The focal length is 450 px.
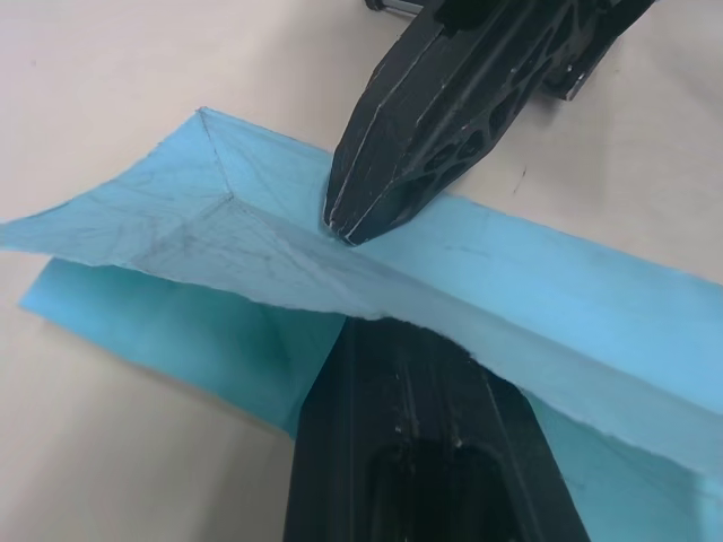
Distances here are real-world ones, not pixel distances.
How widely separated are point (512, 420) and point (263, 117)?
105 mm

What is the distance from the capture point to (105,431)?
0.284 ft

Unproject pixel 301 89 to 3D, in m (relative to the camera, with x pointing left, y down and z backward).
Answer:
(0.019, -0.055, -0.136)

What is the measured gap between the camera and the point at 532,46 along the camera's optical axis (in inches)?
3.46

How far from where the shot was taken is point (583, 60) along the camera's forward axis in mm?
120

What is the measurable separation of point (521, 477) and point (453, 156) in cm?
6.4

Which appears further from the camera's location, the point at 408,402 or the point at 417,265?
the point at 417,265

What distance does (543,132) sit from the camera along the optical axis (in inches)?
5.22

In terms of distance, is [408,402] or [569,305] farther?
[569,305]

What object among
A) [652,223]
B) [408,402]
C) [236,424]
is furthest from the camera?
[652,223]

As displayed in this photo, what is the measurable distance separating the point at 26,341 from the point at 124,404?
27 millimetres

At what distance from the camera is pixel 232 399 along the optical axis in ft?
0.283

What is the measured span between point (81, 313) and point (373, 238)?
2.54 inches

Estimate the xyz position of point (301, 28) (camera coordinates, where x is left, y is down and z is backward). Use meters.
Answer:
(0.021, -0.083, -0.152)

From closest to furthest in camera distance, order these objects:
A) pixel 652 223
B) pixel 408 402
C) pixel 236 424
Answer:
pixel 408 402 < pixel 236 424 < pixel 652 223

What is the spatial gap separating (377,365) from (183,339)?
1.75 inches

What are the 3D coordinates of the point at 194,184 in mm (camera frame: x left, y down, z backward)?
(42, -21, -110)

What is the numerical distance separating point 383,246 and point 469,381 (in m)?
0.045

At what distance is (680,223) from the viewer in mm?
118

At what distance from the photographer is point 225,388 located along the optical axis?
0.087 m

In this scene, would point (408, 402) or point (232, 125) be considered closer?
point (408, 402)

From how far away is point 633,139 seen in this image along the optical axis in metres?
0.135

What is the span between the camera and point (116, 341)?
0.296 feet
